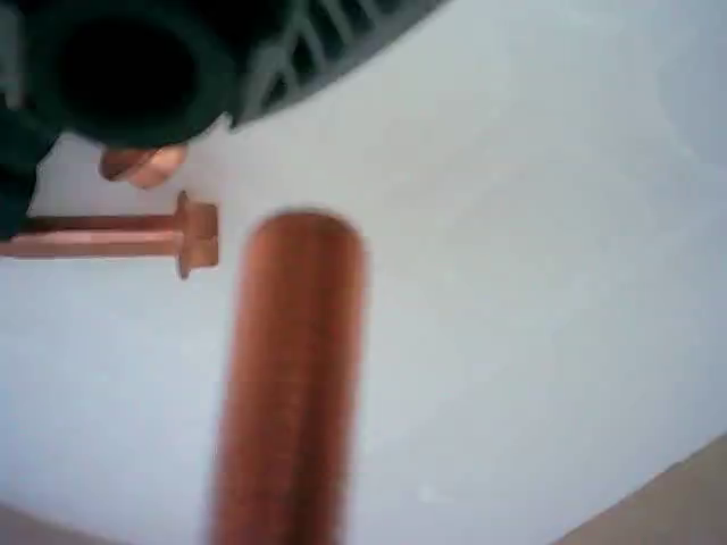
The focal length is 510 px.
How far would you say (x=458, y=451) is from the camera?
0.591ft

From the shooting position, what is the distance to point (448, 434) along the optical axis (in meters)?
0.177

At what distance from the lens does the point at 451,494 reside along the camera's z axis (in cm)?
18.7

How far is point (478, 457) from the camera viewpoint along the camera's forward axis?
0.182 m

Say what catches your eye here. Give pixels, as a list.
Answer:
- sleeve (125, 73)

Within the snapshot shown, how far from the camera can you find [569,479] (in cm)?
19.1

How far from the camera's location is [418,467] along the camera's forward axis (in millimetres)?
181
